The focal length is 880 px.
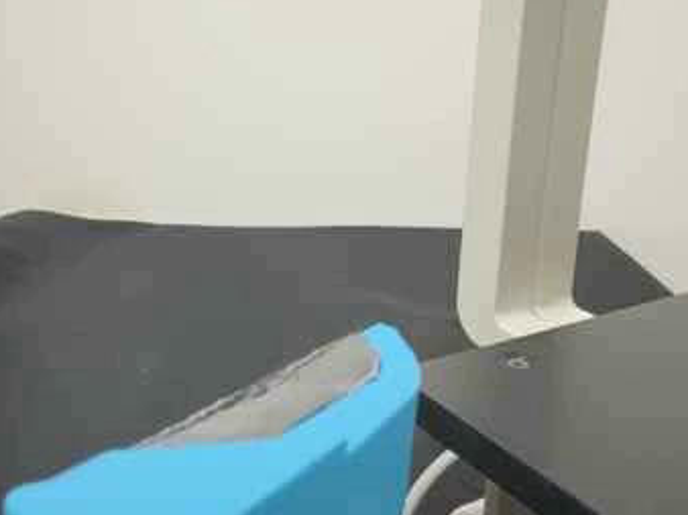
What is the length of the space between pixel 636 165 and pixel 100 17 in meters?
0.560

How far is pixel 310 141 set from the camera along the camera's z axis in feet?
3.029

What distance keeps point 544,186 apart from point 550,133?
20 mm

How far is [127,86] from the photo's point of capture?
90.8 cm

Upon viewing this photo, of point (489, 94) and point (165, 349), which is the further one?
point (165, 349)

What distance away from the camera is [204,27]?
0.884 metres

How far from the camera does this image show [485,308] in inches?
13.83

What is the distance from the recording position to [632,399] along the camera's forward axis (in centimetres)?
30.0

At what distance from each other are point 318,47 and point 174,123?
17.1 cm

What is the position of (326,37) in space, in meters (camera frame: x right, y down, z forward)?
(-0.018, -0.220, 0.884)

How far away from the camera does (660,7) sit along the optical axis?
0.857 metres

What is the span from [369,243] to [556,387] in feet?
1.980

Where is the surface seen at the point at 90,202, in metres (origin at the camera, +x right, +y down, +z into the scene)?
(-0.279, -0.061, 0.955)

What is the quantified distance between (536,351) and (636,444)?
2.41 inches

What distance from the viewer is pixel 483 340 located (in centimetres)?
35.6

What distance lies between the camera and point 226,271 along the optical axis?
84.0 cm

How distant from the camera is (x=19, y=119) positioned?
3.034 ft

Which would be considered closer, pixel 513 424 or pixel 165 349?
pixel 513 424

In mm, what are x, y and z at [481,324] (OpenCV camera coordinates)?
(54, 26, 355)

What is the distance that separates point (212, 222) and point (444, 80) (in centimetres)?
28.7

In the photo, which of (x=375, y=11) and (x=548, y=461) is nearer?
(x=548, y=461)
